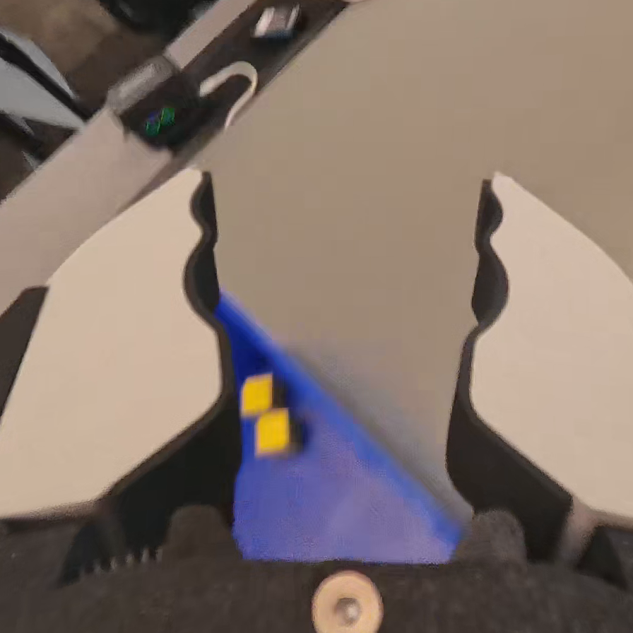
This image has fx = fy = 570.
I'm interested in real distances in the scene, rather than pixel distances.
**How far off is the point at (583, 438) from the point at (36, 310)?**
7.8 cm

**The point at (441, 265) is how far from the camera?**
38.1 cm

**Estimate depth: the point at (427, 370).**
36.2 cm

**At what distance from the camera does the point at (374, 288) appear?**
39.8 cm

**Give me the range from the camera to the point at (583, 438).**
7.0 cm

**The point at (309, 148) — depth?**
47.1 cm

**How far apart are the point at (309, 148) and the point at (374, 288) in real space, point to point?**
15.1 cm

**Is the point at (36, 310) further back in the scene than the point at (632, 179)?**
no

